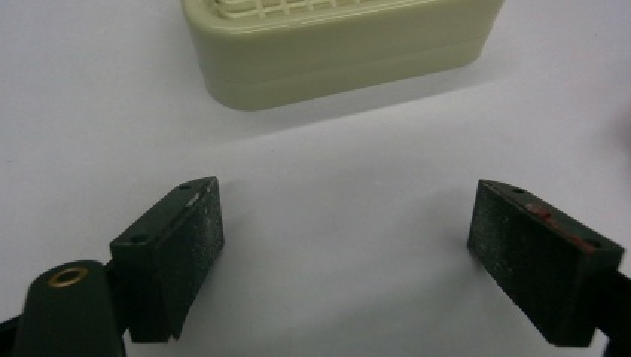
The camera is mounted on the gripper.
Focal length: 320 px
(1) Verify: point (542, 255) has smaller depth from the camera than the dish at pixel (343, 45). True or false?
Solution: true
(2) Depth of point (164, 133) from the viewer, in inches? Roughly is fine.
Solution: 5 inches
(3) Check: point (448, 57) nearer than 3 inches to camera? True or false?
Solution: false
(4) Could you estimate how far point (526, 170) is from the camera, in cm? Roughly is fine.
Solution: 11 centimetres
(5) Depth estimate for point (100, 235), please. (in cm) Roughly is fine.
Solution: 10 centimetres
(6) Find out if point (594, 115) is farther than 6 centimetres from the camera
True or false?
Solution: true
